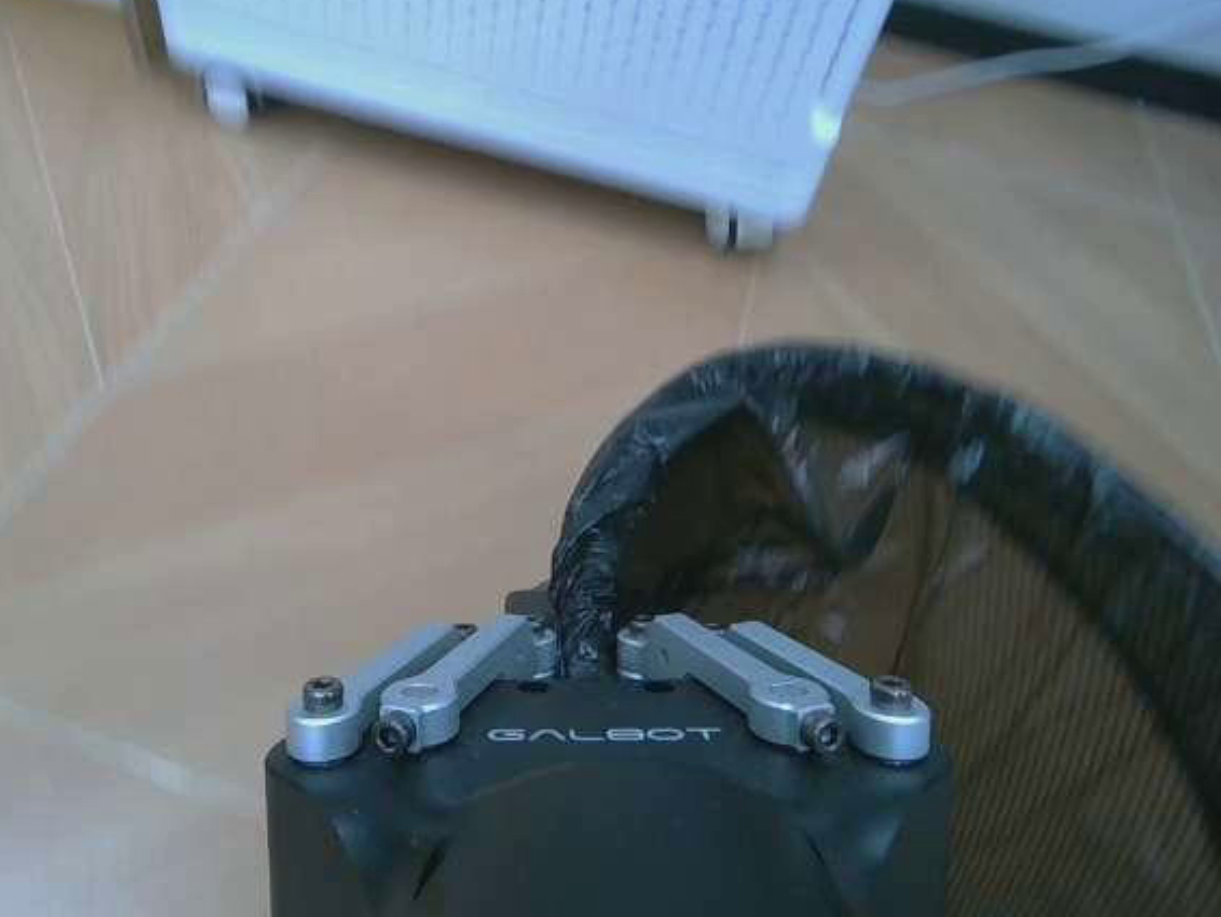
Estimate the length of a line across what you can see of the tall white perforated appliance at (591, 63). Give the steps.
Physical size: about 55.4 cm
Edges: (177, 63), (861, 63)
Apparent size = 861 - 177 = 684 px
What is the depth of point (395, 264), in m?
0.674
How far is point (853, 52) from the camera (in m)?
0.575
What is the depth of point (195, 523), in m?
0.508
